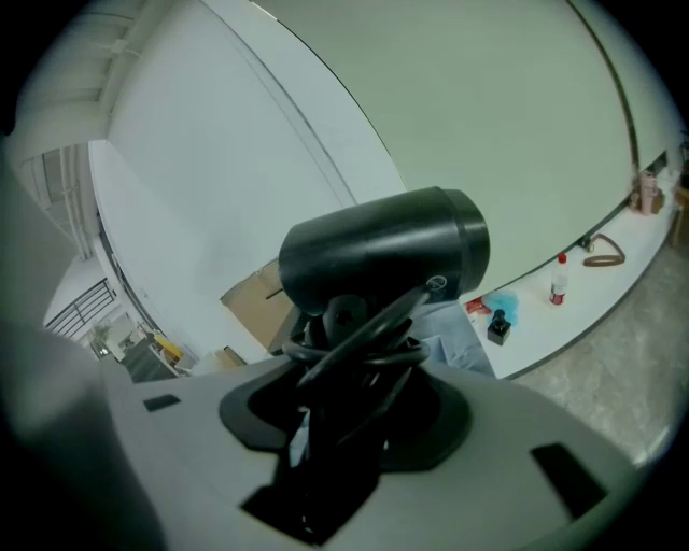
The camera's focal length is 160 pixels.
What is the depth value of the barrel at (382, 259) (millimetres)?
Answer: Approx. 93 mm.
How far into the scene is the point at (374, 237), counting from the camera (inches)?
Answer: Approx. 3.7 in.
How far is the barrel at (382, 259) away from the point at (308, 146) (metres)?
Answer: Approx. 0.314 m.
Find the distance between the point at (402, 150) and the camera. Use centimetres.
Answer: Approx. 37.0 cm.
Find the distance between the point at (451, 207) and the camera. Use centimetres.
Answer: Approx. 8.1 cm.
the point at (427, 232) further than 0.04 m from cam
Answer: Yes.
